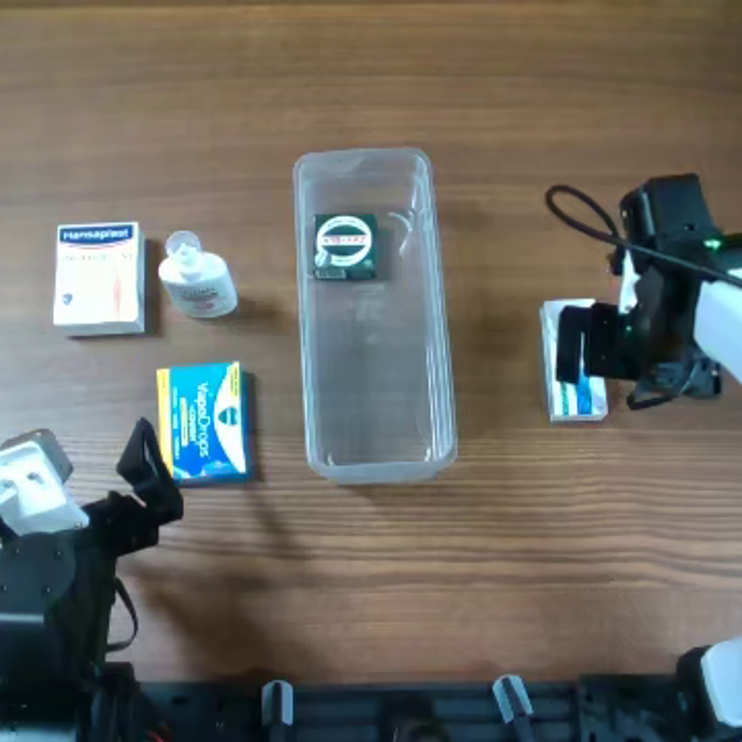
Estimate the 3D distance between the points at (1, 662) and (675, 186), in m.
0.574
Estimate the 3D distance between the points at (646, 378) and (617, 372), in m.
0.025
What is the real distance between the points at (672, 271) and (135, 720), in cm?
50.7
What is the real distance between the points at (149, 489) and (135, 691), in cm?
15.0
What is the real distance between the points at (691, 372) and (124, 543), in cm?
48.3
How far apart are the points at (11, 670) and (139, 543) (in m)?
0.145
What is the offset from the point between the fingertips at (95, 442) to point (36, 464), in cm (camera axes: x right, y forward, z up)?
-4.7, -1.0, -1.8
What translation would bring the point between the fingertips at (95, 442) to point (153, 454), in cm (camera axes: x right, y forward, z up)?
5.4, -2.4, -0.8
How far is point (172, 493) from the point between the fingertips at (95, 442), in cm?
10.0
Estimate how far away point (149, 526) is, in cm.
72.7
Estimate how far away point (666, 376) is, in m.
0.789
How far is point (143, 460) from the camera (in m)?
0.710
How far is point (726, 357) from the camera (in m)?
0.595
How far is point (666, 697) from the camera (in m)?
0.728
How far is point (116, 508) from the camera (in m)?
0.698
